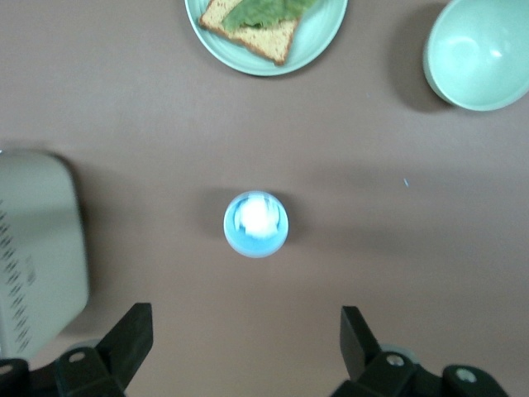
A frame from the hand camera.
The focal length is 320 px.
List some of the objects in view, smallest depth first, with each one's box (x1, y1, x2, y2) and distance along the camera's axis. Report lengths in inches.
- bread slice: [199, 0, 299, 66]; 15.5 in
- mint green plate: [185, 0, 348, 76]; 16.0 in
- mint green bowl: [423, 0, 529, 111]; 16.0 in
- blue cup: [224, 191, 288, 258]; 16.9 in

